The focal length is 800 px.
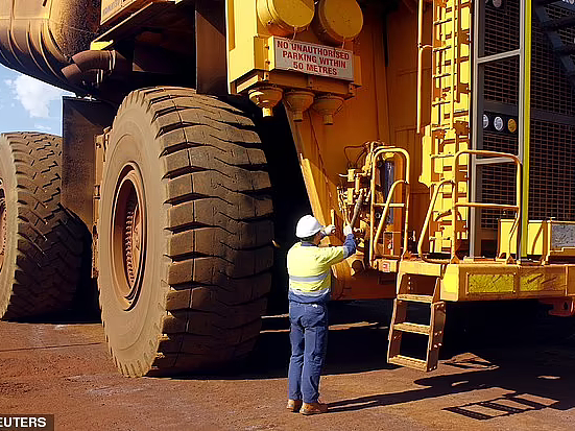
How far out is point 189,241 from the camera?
17.9 ft

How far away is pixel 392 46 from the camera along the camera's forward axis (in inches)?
248

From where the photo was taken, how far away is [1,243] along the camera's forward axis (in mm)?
10113

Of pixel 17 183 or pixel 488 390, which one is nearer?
pixel 488 390

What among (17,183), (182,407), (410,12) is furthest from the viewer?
(17,183)

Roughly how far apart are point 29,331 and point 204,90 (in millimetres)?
3970

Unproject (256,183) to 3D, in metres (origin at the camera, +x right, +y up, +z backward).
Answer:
(-0.22, 0.23, -5.70)

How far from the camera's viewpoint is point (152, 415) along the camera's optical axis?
4.91 metres

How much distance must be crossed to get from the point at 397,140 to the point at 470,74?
958mm

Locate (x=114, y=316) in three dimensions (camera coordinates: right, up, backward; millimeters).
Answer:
(-1422, -831, -6551)

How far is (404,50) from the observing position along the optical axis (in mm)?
6211

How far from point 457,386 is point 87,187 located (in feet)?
15.1

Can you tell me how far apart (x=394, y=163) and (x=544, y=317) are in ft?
11.2

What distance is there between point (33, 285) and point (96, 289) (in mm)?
813

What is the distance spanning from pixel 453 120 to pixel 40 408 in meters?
3.30

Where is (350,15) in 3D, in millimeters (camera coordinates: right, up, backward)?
(446, 1428, -5662)

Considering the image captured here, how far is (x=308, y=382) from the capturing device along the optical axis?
198 inches

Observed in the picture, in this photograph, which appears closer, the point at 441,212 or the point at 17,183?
the point at 441,212

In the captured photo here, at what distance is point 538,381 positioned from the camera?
621 centimetres

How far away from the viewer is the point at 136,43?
732 centimetres

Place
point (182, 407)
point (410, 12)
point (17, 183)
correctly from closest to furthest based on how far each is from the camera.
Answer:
point (182, 407) → point (410, 12) → point (17, 183)

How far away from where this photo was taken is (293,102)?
5629 mm

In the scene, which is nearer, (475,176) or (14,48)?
(475,176)
